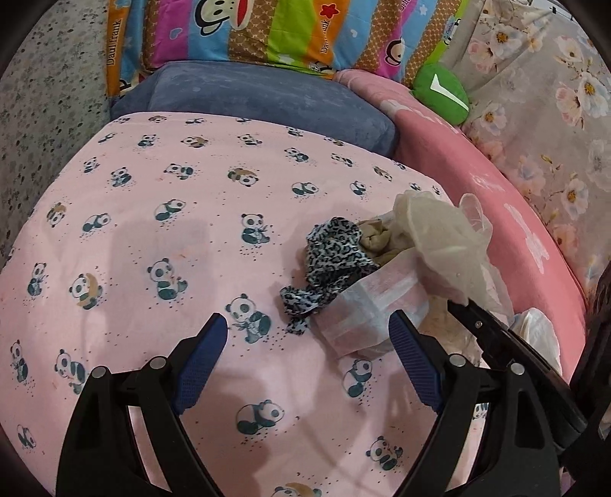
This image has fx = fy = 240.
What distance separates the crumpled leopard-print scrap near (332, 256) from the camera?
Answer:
16.0 centimetres
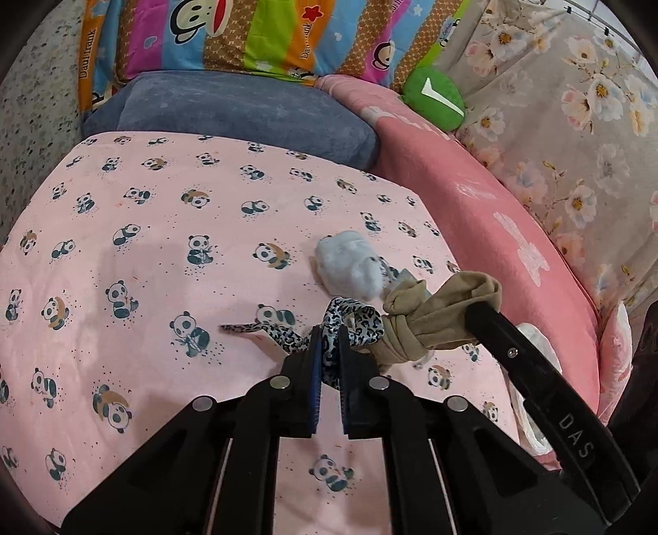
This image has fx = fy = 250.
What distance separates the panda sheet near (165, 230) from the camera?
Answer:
21.2 centimetres
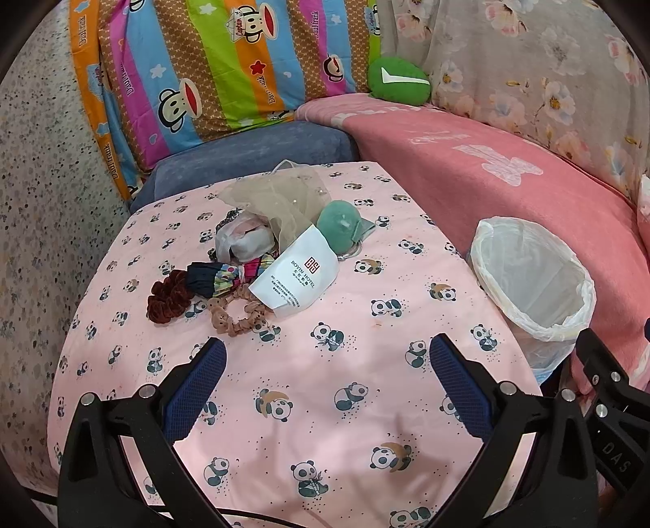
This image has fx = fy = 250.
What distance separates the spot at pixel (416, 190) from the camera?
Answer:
64.0 centimetres
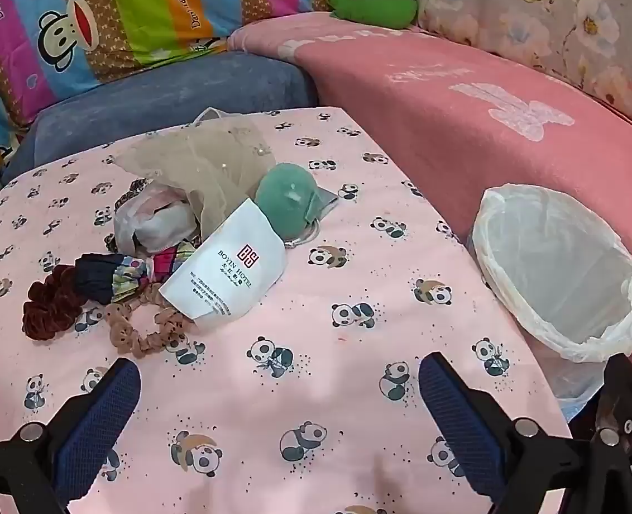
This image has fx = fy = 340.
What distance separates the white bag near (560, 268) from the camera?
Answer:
41.8 centimetres
